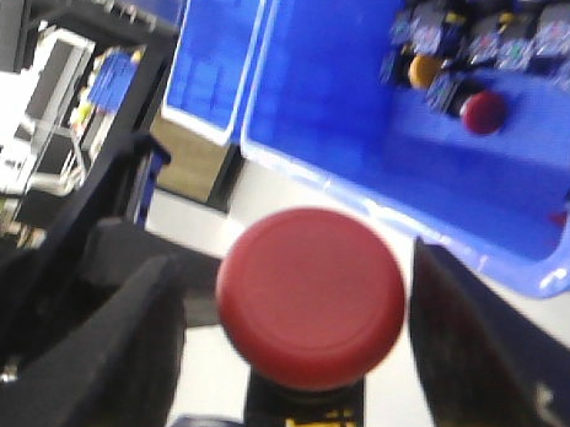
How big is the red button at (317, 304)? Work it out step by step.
Physical size ~ 3.3 cm
Endpoints: (245, 232), (376, 362)
Apparent size = sqrt((376 - 245)**2 + (362 - 232)**2) = 185 px
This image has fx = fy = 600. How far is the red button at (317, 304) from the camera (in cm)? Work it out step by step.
Depth = focal length * physical size / apparent size = 600 * 3.3 / 185 = 10.7 cm
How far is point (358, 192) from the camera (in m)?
0.38
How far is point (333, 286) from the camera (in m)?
0.11
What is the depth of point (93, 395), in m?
0.07
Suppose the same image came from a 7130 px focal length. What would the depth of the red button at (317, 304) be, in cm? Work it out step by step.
Depth = focal length * physical size / apparent size = 7130 * 3.3 / 185 = 127.2 cm
